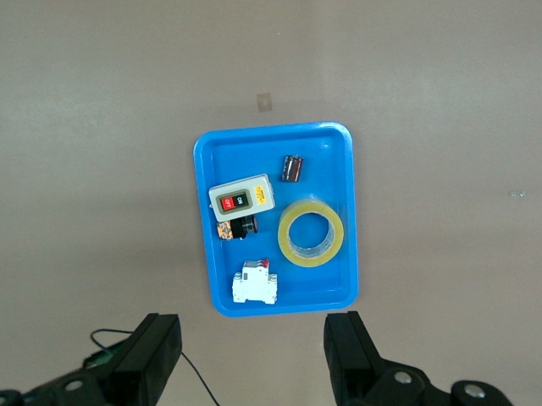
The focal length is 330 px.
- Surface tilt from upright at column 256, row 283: 87°
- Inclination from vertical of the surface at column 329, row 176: 89°
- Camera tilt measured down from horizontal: 80°
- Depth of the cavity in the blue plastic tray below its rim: 3 cm
